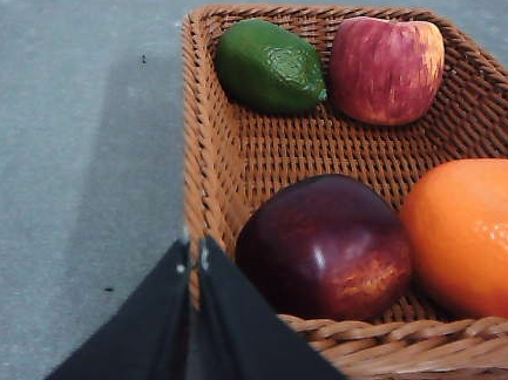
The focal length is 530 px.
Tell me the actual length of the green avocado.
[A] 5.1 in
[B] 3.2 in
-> B
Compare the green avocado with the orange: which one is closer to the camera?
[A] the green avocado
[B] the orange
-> B
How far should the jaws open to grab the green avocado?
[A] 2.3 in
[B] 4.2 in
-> A
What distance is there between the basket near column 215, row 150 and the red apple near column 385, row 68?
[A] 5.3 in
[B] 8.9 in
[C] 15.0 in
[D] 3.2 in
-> A
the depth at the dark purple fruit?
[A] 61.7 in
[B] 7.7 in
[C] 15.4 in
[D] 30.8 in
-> B
